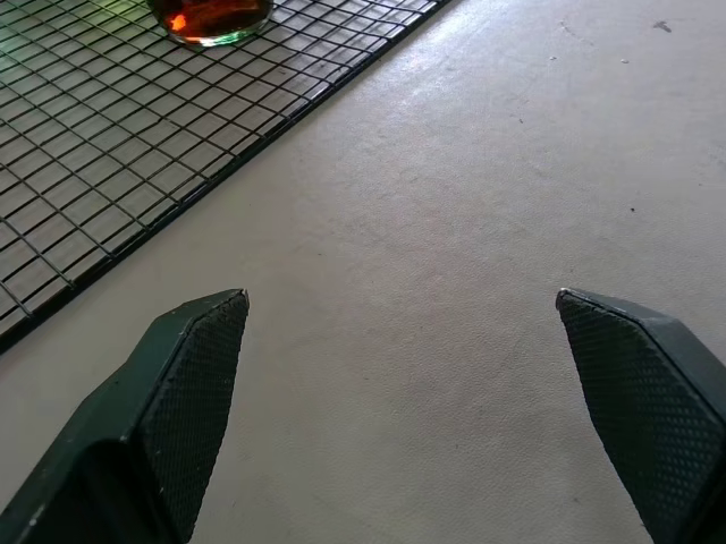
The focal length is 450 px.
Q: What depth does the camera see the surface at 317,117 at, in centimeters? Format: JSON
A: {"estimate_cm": 20.7}
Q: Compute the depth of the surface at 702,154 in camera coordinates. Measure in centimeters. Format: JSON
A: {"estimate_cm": 17.9}
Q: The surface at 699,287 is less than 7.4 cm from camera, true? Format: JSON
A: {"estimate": false}
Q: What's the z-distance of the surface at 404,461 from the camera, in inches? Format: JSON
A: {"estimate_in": 4.7}
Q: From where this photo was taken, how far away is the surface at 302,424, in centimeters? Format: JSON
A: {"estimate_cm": 12.6}
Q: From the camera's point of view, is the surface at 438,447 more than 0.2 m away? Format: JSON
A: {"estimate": false}
